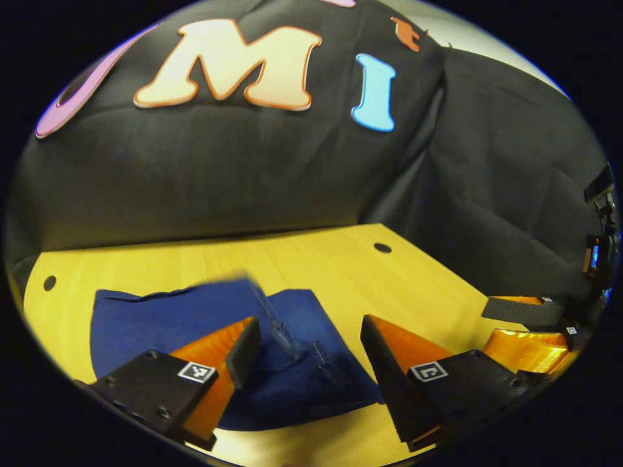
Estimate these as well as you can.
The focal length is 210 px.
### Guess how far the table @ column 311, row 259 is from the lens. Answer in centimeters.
about 45.0 cm

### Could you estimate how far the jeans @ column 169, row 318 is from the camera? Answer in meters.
about 0.213 m

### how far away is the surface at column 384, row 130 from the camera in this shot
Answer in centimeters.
about 50.4 cm

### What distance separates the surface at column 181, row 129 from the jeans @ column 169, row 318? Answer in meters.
about 0.351 m

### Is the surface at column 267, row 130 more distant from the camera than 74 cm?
no

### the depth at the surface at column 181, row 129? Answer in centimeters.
about 27.3 cm

